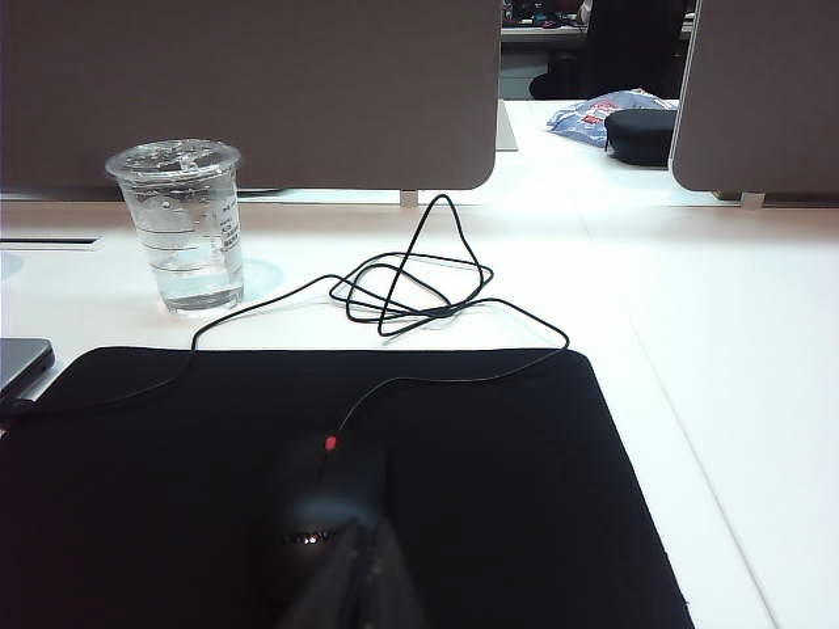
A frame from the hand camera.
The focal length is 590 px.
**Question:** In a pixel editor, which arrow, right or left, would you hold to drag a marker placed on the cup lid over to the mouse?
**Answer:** Right

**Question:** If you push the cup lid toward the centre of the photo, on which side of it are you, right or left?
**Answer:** Left

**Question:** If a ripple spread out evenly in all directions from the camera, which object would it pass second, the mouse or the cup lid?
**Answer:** The cup lid

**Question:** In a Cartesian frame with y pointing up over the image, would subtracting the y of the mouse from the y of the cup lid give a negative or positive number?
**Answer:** Positive

